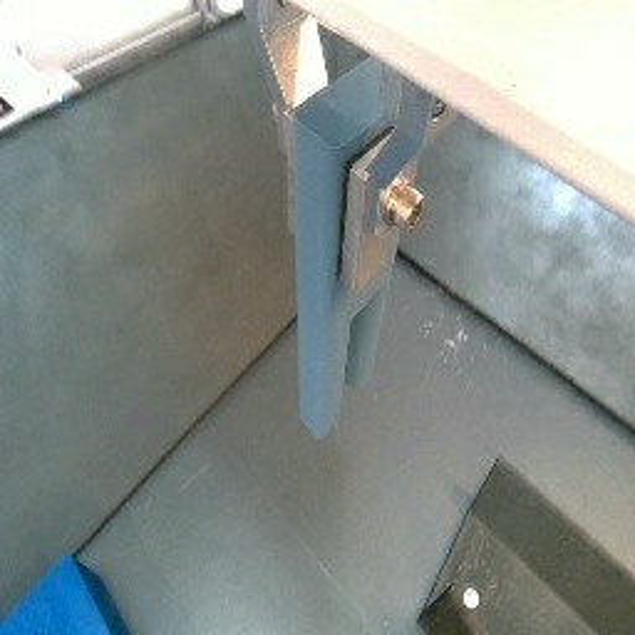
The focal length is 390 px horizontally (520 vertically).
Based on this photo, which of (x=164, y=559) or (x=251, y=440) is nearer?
(x=164, y=559)

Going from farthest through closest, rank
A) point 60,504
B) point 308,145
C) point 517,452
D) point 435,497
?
point 517,452
point 435,497
point 60,504
point 308,145

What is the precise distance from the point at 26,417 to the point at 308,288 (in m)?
0.232

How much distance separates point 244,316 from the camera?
1.189 ft

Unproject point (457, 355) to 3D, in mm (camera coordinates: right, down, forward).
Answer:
(146, 27, 385)

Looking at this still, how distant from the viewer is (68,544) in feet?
0.924

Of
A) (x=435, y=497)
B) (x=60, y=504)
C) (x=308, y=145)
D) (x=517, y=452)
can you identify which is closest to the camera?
(x=308, y=145)

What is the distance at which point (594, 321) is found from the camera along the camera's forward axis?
0.357m

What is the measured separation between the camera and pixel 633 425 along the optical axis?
0.343 metres

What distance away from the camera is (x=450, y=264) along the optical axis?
41.6 centimetres

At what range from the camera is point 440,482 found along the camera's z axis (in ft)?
1.064

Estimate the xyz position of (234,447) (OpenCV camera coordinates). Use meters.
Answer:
(-0.065, 0.082, 0.334)

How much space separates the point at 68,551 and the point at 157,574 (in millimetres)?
66

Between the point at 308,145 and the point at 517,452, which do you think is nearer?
the point at 308,145

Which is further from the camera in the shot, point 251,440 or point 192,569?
point 251,440

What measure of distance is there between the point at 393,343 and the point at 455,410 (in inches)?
2.98

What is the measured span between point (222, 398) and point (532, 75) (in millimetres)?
326

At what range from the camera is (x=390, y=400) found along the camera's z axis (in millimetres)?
360

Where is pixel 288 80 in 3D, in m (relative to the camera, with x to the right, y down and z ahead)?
(-0.007, -0.055, 0.119)

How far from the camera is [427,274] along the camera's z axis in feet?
1.413

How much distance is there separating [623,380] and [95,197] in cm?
46.1

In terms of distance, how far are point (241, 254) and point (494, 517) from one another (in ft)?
0.880

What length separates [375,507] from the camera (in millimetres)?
313
